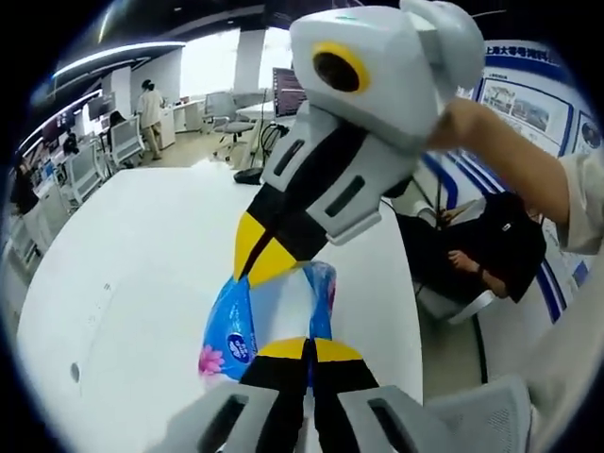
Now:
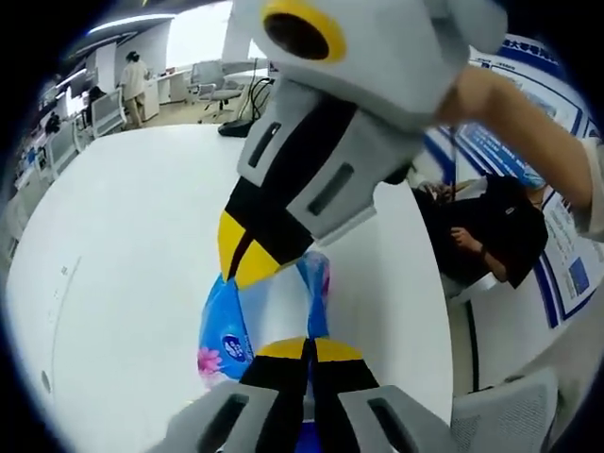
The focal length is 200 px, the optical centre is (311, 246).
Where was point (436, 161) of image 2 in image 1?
[441, 186]
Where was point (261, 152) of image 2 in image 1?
moved
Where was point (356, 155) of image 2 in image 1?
moved
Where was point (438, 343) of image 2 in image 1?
[407, 350]
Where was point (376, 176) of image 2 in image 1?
moved
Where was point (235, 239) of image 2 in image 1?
moved
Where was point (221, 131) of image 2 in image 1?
[236, 178]
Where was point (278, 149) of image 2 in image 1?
moved
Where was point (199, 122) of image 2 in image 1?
[215, 154]
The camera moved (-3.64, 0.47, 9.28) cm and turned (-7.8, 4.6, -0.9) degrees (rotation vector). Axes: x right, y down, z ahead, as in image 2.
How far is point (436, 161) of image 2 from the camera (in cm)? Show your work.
Same point in image 1: (441, 186)
Lens distortion: too large to triangulate
Estimated depth: about 177.1 cm
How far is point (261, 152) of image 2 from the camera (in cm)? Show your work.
Same point in image 1: it moved, so can't triangulate
Estimated depth: about 8.9 cm
